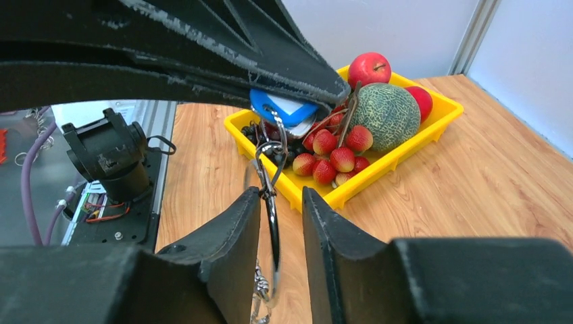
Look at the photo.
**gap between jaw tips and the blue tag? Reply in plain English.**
approx 5.9cm

